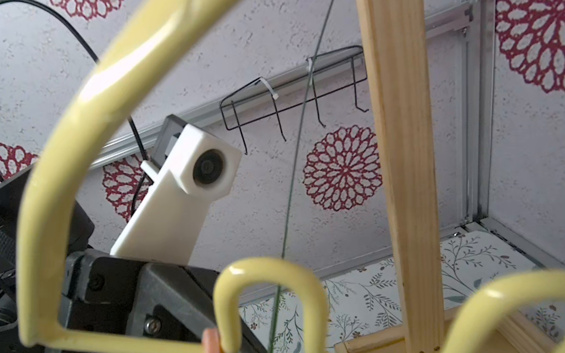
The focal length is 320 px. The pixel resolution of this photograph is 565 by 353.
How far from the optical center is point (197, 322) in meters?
0.13

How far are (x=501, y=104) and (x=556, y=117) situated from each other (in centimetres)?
9.4

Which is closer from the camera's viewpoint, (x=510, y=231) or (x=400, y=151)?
(x=400, y=151)

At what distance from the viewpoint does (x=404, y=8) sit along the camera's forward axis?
0.30 meters

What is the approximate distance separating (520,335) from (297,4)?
20.82 inches

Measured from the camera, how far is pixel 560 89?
53.3 centimetres

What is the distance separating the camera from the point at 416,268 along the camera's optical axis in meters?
0.41

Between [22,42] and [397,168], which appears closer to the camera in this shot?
[397,168]

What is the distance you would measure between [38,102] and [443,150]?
758 millimetres

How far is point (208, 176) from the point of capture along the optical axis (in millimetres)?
173

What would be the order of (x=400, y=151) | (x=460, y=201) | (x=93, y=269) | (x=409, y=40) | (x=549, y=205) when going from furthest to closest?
(x=460, y=201)
(x=549, y=205)
(x=400, y=151)
(x=409, y=40)
(x=93, y=269)

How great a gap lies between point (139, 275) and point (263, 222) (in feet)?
1.75

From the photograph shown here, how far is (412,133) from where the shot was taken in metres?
0.34

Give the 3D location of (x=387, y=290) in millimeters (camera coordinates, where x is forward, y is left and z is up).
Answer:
(613, -181, -192)

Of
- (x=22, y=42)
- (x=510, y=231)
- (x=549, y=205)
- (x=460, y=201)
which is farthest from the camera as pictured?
(x=460, y=201)

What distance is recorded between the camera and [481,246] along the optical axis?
0.66 metres

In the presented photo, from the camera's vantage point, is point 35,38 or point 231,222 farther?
point 231,222

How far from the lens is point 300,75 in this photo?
55.5cm

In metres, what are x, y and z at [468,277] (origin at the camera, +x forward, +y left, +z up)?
(0.603, -0.304, -0.162)

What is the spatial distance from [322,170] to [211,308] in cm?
54.3

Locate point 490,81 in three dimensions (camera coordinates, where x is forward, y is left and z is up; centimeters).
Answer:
(63.5, -34.0, 14.6)

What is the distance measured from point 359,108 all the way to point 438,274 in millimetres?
311

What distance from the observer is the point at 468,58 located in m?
0.62
